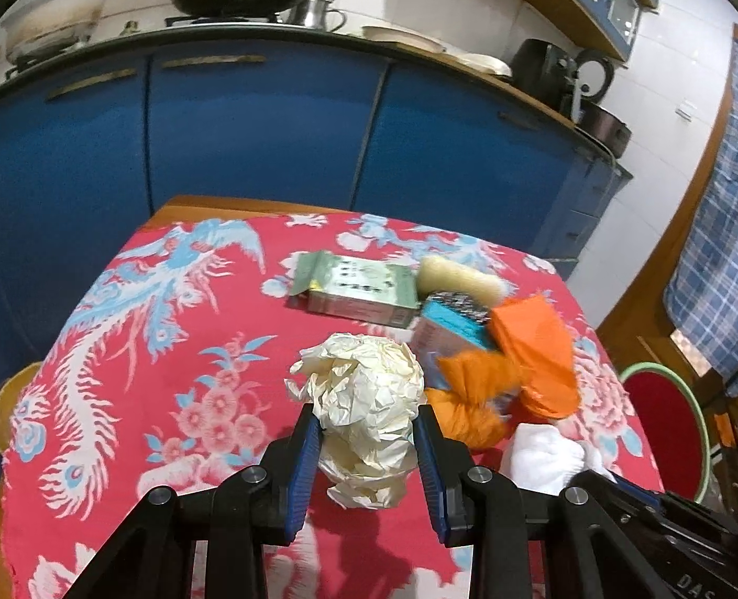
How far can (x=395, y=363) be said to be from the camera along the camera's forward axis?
11.5 cm

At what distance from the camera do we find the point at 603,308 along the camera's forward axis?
125.5cm

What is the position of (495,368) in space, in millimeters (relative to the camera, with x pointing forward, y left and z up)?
(186, -78, -41)

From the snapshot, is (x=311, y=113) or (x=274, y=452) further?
(x=311, y=113)

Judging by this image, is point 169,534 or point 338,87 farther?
point 338,87

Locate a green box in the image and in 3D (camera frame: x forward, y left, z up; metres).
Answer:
(357,287), at (0.260, 0.009, 0.009)

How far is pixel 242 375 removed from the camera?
8.05 inches

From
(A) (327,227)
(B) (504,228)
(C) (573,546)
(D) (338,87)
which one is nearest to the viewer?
(C) (573,546)

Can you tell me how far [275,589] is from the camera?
0.108m

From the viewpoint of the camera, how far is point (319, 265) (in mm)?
271

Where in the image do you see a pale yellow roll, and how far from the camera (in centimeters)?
[457, 279], 27.0 centimeters

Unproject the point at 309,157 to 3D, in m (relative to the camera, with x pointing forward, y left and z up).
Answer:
(0.527, 0.103, 0.252)

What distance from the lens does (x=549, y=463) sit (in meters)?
0.131

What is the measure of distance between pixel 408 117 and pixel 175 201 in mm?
434

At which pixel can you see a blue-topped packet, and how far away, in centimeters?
(450, 319), 21.6 centimeters

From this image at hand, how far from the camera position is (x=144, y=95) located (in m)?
0.314

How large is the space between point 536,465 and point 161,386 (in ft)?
0.766

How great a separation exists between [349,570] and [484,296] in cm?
23.5

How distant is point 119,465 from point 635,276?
166.6 cm

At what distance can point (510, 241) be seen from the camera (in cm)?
97.1
